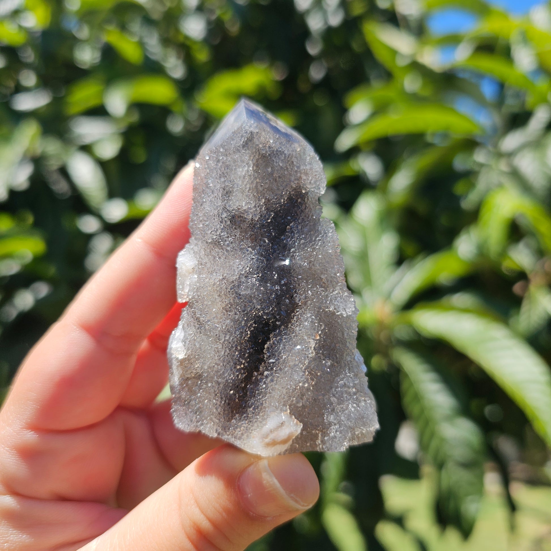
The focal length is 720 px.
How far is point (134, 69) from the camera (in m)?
0.755
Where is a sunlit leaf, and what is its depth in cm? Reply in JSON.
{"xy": [443, 438], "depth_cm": 56.2}
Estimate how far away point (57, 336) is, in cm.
49.3
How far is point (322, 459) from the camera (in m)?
0.588
